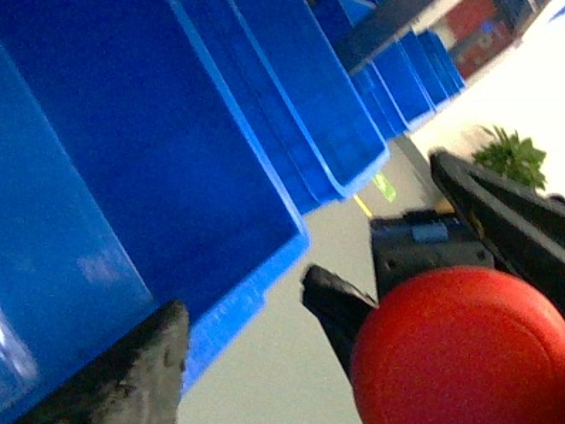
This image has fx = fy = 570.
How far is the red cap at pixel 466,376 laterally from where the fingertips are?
Right: 14 mm.
